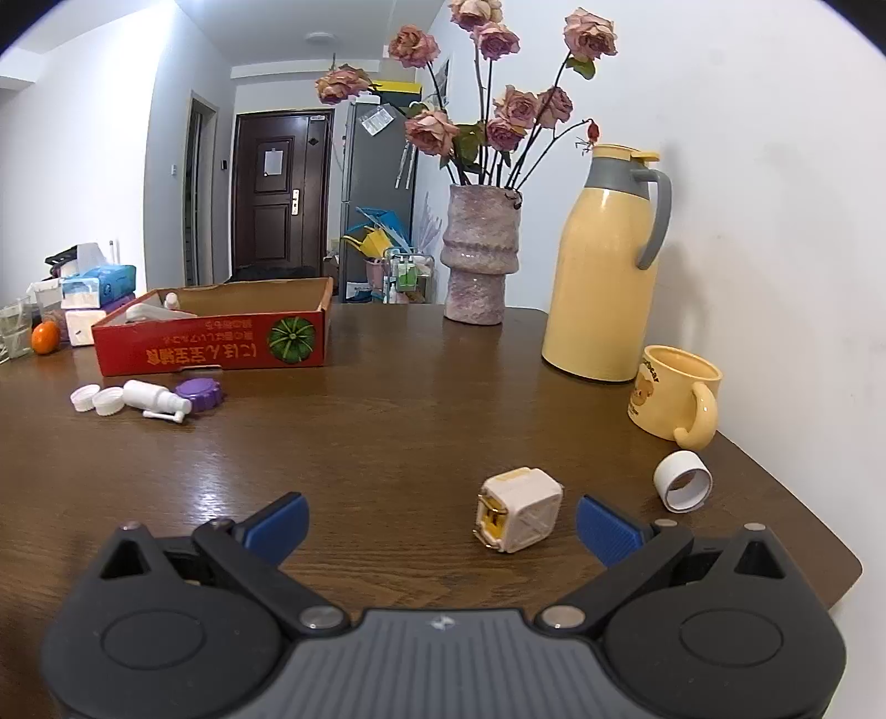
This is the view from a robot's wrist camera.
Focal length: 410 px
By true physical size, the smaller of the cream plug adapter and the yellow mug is the cream plug adapter.
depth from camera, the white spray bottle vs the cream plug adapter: farther
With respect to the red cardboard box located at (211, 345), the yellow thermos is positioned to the right in the frame.
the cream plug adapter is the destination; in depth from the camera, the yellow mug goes closer
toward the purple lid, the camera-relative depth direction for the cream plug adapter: farther
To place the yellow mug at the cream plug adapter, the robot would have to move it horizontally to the left in the image.
